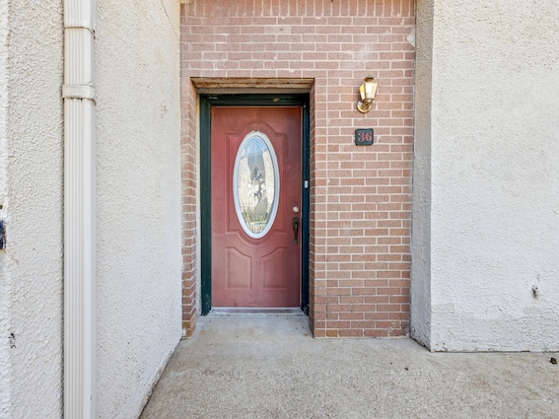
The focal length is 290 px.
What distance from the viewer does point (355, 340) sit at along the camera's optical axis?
273cm

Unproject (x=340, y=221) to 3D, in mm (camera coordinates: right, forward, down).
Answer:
(572, 2749, 112)

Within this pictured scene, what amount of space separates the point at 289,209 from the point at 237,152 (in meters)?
0.87

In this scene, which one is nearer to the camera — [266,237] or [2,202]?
[2,202]

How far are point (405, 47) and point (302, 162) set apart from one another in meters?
1.42

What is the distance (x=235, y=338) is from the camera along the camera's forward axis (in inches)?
107

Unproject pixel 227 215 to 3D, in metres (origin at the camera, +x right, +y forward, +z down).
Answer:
(-0.60, 3.27, 0.07)

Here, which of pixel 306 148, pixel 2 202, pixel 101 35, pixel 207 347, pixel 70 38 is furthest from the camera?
pixel 306 148

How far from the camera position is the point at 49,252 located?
108 centimetres

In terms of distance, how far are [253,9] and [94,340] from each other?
2873 mm

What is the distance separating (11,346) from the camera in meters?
0.90

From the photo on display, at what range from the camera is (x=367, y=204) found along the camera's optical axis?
9.04 feet

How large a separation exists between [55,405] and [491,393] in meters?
2.59

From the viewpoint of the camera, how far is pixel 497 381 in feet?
7.25

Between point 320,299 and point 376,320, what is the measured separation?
565 mm

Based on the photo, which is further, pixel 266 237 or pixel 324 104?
pixel 266 237

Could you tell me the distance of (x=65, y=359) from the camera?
1137 mm

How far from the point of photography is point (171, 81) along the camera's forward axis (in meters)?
2.43

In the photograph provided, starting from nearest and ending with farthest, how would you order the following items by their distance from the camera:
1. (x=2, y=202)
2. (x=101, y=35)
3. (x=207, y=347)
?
(x=2, y=202) < (x=101, y=35) < (x=207, y=347)

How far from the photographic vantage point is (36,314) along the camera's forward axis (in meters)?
1.01

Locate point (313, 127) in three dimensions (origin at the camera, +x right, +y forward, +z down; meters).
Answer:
(0.32, 2.82, -0.79)

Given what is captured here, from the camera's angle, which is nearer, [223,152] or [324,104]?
[324,104]

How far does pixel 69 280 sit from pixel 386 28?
3.11 meters
